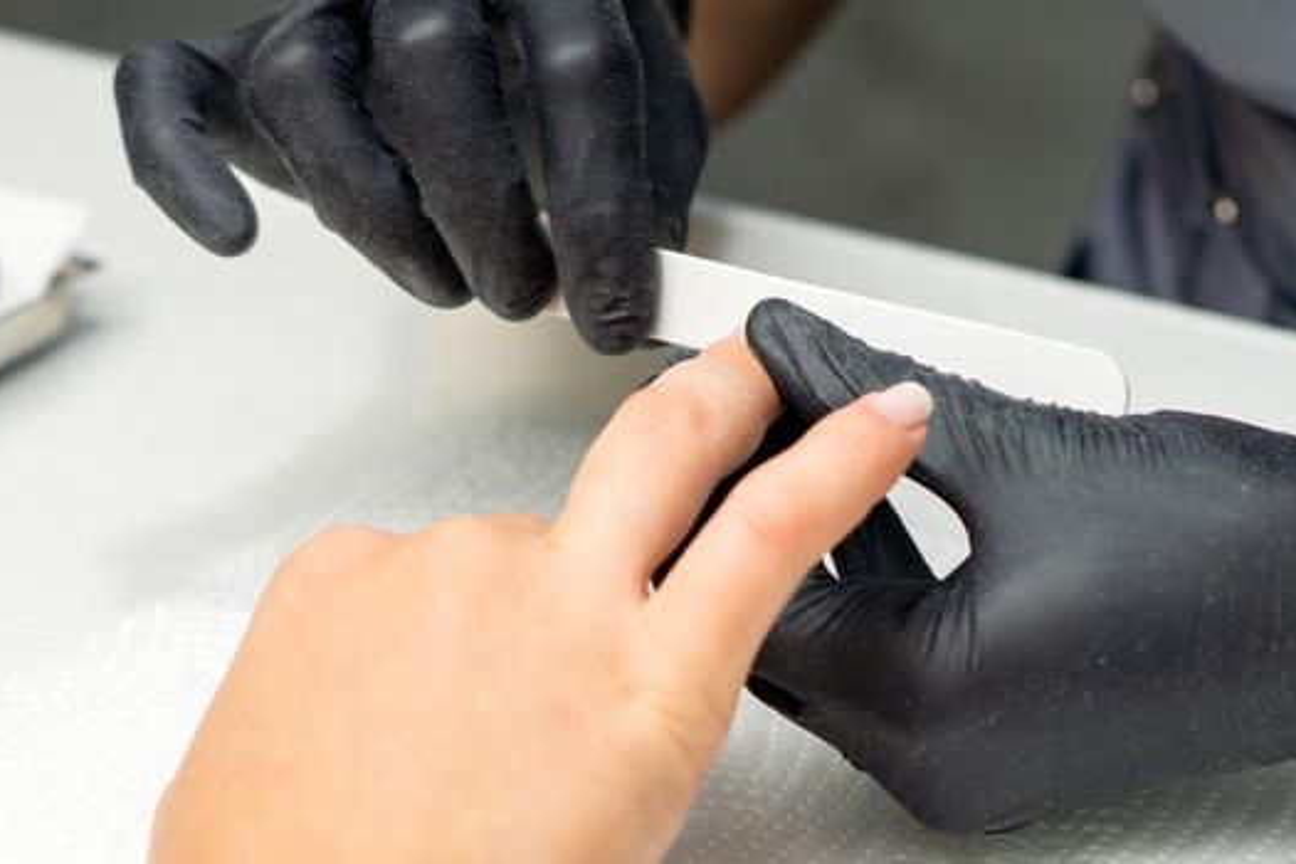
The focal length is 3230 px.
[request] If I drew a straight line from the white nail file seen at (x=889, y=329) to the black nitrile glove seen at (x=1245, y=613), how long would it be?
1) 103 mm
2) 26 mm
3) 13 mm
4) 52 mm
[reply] 1
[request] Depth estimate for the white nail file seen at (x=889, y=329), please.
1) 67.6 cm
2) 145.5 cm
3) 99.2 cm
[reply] 1
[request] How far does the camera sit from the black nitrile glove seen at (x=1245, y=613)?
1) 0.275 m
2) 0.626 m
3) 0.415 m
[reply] 2
